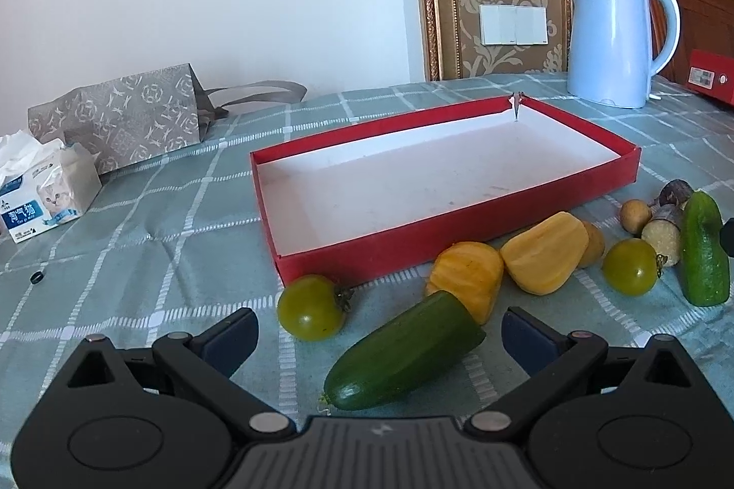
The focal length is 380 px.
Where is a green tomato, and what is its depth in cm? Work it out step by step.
Location: (311, 308)
Edges: (281, 294), (343, 323)
Size in the image = √((343 − 281)² + (323 − 294)²) = 68 px
True size ≈ 3.5 cm
Distance from the camera = focal length × true size ÷ size in the image = 380 × 3.5 ÷ 68 = 19.6 cm
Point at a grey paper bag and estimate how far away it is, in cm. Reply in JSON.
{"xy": [122, 116], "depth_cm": 43.0}
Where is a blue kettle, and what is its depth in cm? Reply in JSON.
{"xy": [617, 36], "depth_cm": 46.1}
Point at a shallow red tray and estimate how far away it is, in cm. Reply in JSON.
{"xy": [385, 238], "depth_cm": 21.0}
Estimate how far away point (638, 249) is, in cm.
18.1
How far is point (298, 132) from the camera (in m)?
0.47
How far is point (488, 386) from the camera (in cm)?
15.7
